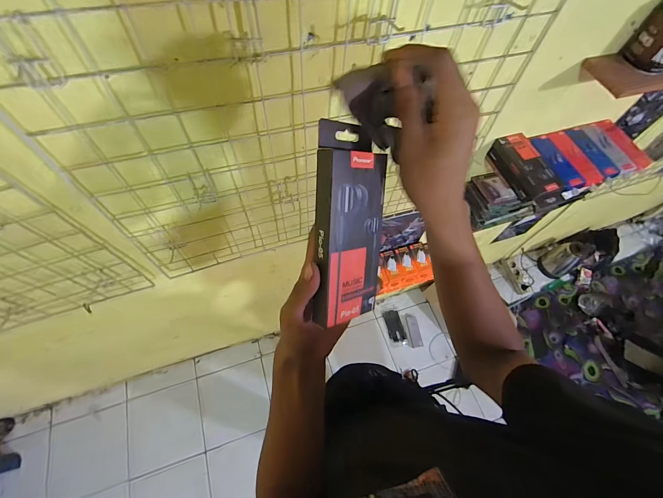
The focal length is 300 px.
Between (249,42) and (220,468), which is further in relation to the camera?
(220,468)

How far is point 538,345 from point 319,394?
5.398 ft

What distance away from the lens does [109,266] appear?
63.3 centimetres

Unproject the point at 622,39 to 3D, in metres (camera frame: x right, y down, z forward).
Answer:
(0.536, -0.386, 0.558)

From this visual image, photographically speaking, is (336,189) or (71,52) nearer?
(336,189)

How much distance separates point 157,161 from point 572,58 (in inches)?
29.01

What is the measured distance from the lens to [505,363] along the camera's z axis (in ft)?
1.213

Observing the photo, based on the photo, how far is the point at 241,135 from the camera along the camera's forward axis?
1.515 feet

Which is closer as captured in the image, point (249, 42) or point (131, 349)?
point (249, 42)

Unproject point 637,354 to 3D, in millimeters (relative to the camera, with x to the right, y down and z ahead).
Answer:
(1522, 522, 1509)

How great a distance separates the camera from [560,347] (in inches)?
61.09

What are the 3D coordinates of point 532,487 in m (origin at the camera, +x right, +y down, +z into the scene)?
(0.201, 0.238, 0.305)

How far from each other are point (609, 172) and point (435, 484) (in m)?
0.790

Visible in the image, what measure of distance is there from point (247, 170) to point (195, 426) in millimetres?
1257

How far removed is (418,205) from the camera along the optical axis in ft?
0.950

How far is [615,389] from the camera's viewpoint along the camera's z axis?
1458 millimetres

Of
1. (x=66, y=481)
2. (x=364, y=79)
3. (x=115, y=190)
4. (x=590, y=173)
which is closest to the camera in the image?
(x=364, y=79)

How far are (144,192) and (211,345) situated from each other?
108.7 cm

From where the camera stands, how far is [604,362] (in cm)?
151.5

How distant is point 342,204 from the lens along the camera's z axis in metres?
0.260

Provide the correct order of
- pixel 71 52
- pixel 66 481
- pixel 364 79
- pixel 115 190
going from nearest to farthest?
pixel 364 79 < pixel 71 52 < pixel 115 190 < pixel 66 481

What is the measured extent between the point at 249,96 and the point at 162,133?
5.20 inches

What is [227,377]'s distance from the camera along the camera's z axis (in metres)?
1.385
